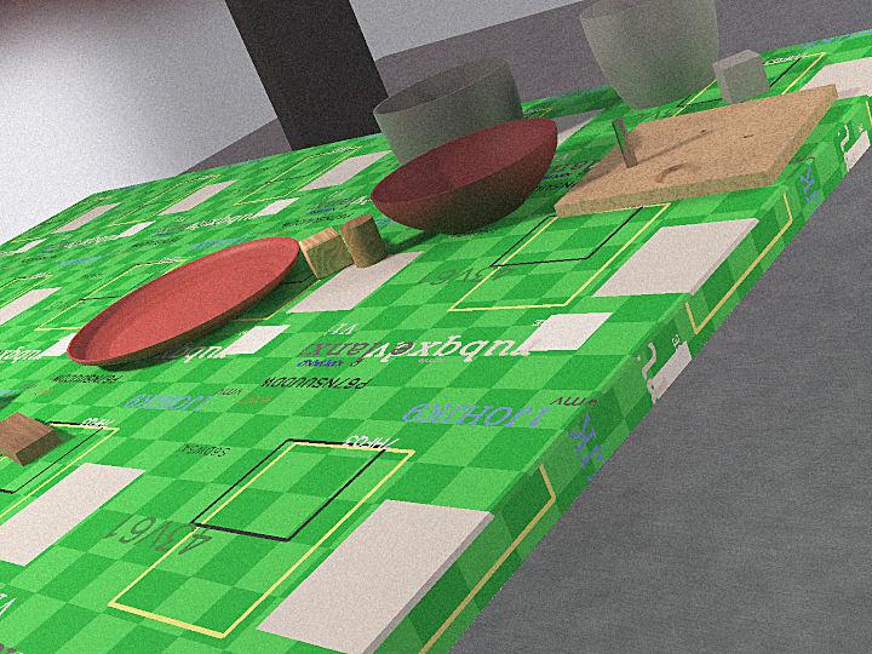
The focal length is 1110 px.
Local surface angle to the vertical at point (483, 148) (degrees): 29
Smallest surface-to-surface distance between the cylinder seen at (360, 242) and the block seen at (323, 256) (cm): 0.4
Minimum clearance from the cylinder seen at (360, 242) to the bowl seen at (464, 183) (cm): 0.7
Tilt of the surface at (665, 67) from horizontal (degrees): 77
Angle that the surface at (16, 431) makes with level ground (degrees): 0
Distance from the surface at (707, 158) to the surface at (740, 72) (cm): 13.8
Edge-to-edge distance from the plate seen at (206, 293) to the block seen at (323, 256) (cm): 0.5
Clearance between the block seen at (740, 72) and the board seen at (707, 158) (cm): 2.7
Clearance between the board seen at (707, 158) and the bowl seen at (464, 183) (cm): 2.5
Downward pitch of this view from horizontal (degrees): 21
